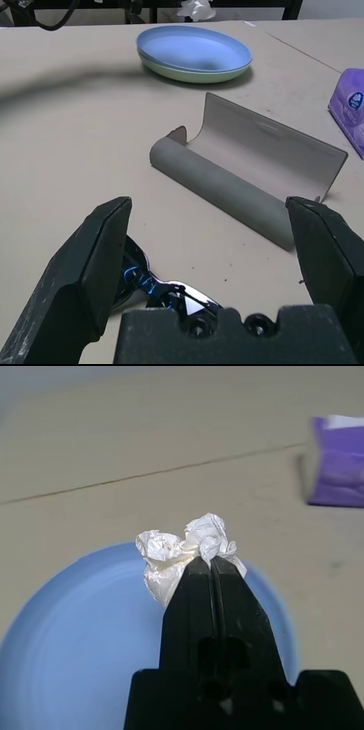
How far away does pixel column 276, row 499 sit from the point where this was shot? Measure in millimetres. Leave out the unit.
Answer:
335
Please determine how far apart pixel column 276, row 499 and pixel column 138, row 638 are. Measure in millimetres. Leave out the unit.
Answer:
220
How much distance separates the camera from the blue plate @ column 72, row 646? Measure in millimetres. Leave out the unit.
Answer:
211
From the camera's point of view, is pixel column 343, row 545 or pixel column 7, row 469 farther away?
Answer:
pixel column 7, row 469
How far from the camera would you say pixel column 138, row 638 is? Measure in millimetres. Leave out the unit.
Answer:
216
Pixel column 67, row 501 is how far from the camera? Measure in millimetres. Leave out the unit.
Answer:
379
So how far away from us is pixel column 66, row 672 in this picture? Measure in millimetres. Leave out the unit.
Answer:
197
